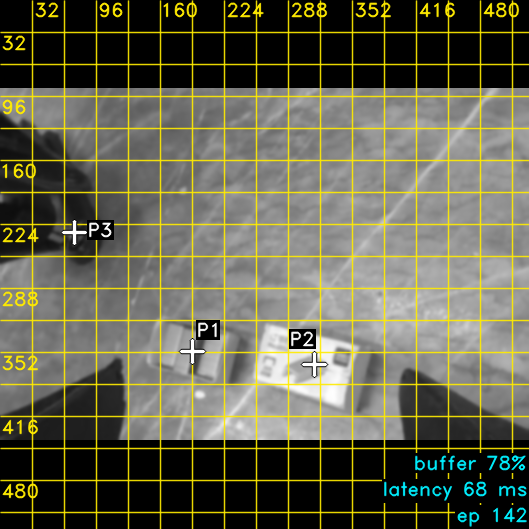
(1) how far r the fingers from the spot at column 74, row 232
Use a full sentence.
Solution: The spot at column 74, row 232 sits 0.278 m from the gripper's fingertips.
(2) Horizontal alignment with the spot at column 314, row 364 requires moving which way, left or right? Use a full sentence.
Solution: In the photo, the spot at column 314, row 364 is found to the right of the gripper.
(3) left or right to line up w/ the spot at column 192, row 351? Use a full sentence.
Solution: To line up with the spot at column 192, row 351, the gripper must shift left.
